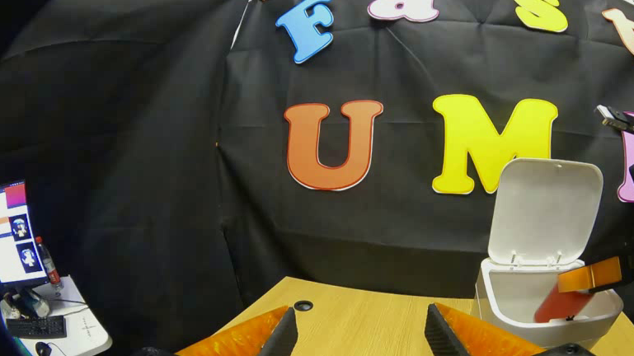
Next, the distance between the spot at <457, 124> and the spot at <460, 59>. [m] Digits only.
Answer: 0.190
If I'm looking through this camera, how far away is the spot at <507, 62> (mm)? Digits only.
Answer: 450
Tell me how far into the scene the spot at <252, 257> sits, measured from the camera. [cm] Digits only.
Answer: 81.2
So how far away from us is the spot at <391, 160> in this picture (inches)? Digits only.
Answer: 23.6
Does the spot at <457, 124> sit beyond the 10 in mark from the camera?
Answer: Yes
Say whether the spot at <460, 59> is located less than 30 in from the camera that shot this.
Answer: Yes
